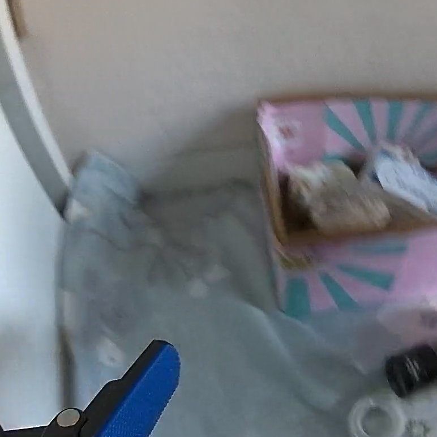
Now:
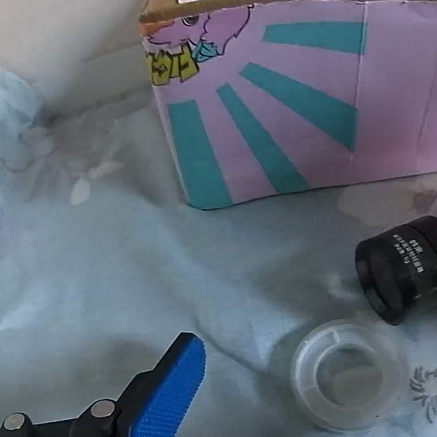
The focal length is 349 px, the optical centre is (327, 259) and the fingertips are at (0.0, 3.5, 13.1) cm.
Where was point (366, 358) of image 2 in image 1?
[385, 414]
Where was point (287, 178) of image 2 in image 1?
[348, 304]
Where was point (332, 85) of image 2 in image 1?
[383, 267]
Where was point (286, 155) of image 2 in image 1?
[350, 296]
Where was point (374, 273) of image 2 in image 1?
[394, 374]
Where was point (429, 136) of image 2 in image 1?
out of view
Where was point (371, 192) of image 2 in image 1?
[396, 310]
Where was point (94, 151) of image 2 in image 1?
[197, 248]
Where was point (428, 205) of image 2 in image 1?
[429, 320]
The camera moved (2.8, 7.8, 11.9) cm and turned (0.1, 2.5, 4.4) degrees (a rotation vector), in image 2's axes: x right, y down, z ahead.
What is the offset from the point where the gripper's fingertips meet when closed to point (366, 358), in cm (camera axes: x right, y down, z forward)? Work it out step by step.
Match in image 1: (385, 414)
Lens distortion: too large to triangulate
Depth ≈ 13.1 cm
Right of the camera = (x - centre x) × depth / focal length = (366 - 327) × 13.1 / 349 = 1.5 cm
Down from the camera = (y - centre y) × depth / focal length = (358 - 259) × 13.1 / 349 = 3.7 cm
Offset = (right, down, depth) - fingertips = (1.5, 3.7, 13.1) - (0.0, 3.5, 13.1) = (1.5, 0.2, 0.0) cm
Between the fingers? yes
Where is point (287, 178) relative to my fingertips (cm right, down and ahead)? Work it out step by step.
Match in image 1: (348, 304)
Lens distortion: small
Without the rotation = (348, 304) rotated by (-0.1, -2.5, -4.4) degrees = (336, 303)
Shift in y = 303 - 178 = 125 px
Pixels from centre = 303 - 259 = 44 px
Depth = (focal length × move down - pixels from centre × move ahead) / shift = (349 × 7.8 - 44 × 11.9) / 125 = (2722.2 - 523.6) / 125 = 2198.6 / 125 = 17.6 cm
Right of the camera = (x - centre x) × depth / focal length = (287 - 327) × 17.6 / 349 = -2.0 cm
Down from the camera = (y - centre y) × depth / focal length = (178 - 259) × 17.6 / 349 = -4.1 cm
Offset = (right, down, depth) - fingertips = (-2.0, -4.1, 17.6) - (0.0, 3.5, 13.1) = (-2.0, -7.6, 4.5) cm
Between the fingers? no
